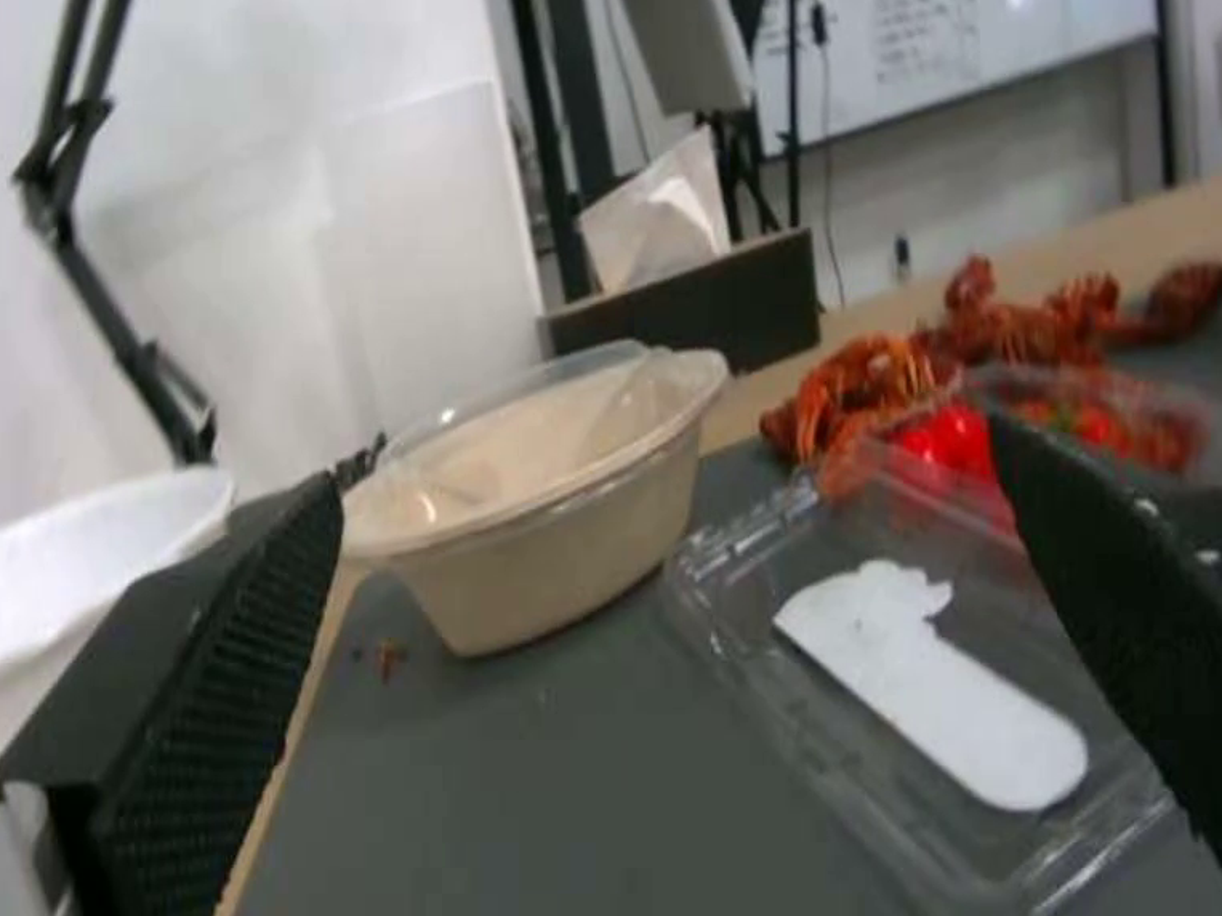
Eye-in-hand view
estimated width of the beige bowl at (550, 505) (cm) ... 15.0
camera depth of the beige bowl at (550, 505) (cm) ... 31.9
